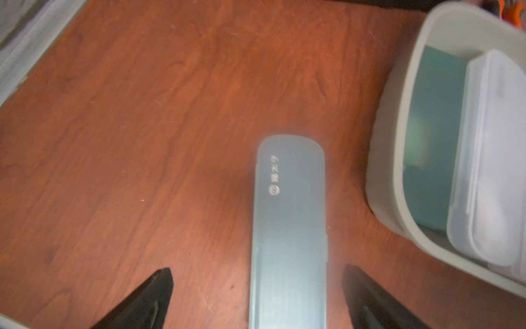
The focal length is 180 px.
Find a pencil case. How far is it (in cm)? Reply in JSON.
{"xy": [287, 228], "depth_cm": 19.0}
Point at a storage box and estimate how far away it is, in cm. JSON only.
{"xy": [404, 113], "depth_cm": 16.7}
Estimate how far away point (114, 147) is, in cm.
19.1
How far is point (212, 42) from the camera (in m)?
0.222
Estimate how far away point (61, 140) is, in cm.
18.7
